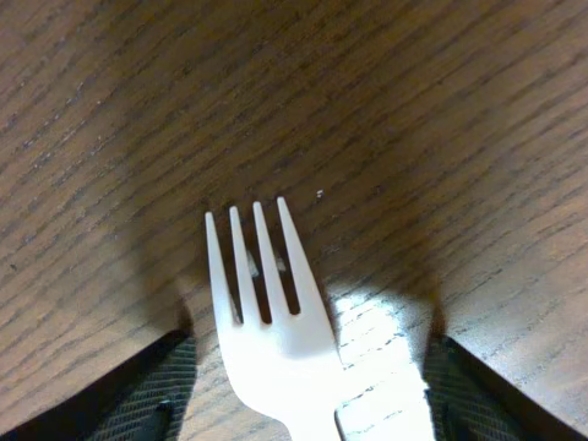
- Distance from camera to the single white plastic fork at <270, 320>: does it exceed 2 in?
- Yes
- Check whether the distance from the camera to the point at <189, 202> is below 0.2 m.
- Yes
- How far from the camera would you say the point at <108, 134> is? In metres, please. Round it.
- Approximately 0.08 m.
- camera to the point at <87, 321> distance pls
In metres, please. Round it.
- Estimated at 0.10 m.
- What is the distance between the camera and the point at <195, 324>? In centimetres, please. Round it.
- 9 cm or so.
